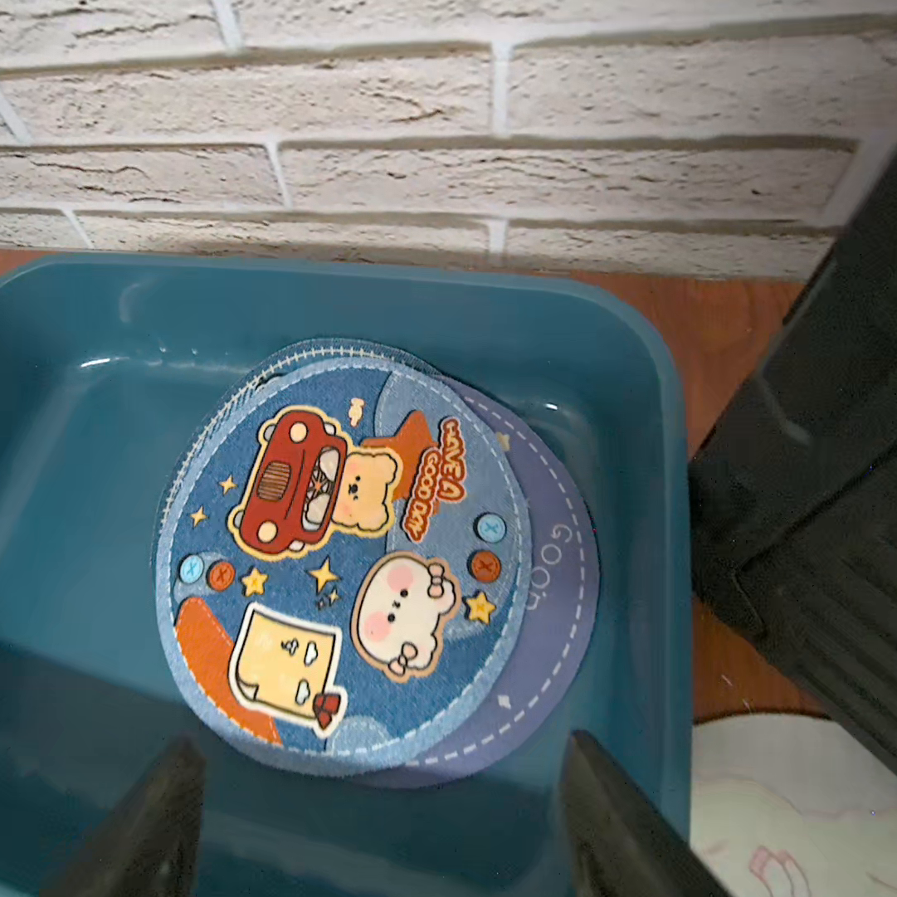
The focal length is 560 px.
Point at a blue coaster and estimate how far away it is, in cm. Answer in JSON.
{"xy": [336, 631], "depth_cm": 24.1}
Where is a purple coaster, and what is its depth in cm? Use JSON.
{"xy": [563, 593], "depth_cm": 24.1}
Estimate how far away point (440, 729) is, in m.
0.223
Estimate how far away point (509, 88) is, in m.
0.263
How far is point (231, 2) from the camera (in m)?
0.258
